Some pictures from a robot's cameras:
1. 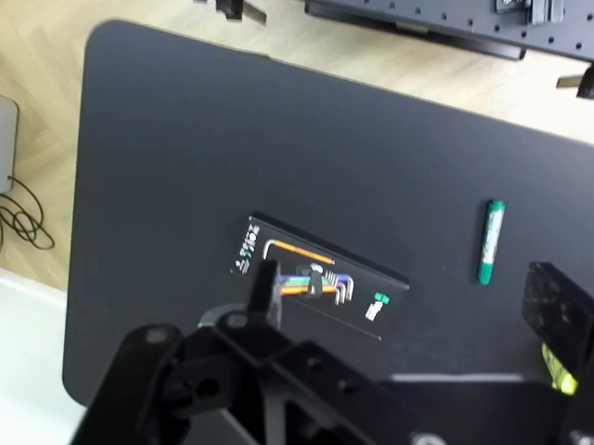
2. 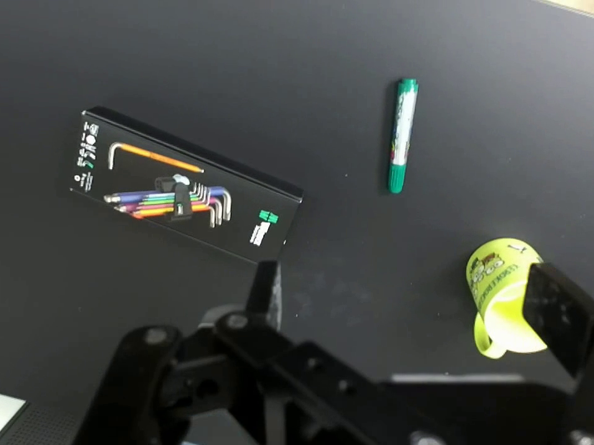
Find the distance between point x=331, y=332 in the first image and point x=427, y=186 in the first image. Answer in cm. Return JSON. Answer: {"estimate_cm": 27.0}
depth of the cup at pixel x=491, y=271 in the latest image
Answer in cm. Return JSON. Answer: {"estimate_cm": 47.1}
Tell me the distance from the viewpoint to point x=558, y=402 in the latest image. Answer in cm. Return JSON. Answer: {"estimate_cm": 8.7}
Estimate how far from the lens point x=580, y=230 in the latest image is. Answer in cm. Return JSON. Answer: {"estimate_cm": 49.7}
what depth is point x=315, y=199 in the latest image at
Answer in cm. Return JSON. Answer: {"estimate_cm": 52.2}
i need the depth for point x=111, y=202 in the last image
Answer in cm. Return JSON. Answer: {"estimate_cm": 52.3}
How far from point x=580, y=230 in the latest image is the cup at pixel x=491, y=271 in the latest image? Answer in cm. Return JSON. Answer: {"estimate_cm": 12.4}
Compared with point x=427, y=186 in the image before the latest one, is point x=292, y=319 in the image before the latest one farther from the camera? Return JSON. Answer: {"estimate": true}
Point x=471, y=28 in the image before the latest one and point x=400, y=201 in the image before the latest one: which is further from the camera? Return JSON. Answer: {"estimate": "point x=400, y=201 in the image before the latest one"}
